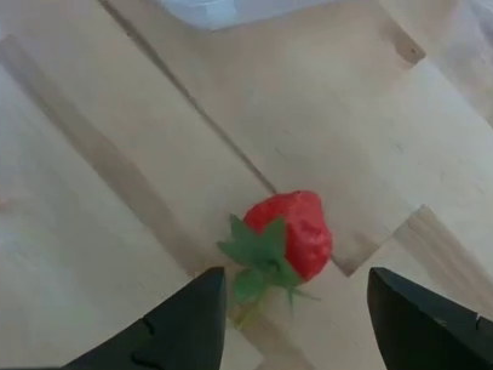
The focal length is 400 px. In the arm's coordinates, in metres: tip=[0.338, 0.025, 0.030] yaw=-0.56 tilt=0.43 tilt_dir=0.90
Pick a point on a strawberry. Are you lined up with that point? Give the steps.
Strawberry: pixel (291, 238)
Going straight down, the gripper lands at: (299, 278)
Gap right in the picture ≈ -0.004 m
Gap up in the picture ≈ 0.013 m
Picture right, in the arm's axes = (cos(yaw), sin(yaw)) = (cos(-0.56), sin(-0.56)) = (0.847, -0.531)
Picture up, in the arm's axes = (-sin(yaw), cos(yaw)) = (0.531, 0.847)
Move = gap right × picture right + gap up × picture up = -0.004 × (0.847, -0.531) + 0.013 × (0.531, 0.847) = (0.004, 0.013) m
Target = tip + move = (0.338, 0.025) + (0.004, 0.013) = (0.342, 0.038) m
Length of the move = √(0.004² + 0.013²) = 0.014 m
Lined up (within 0.02 m)? 0.014 < 0.02, so yes
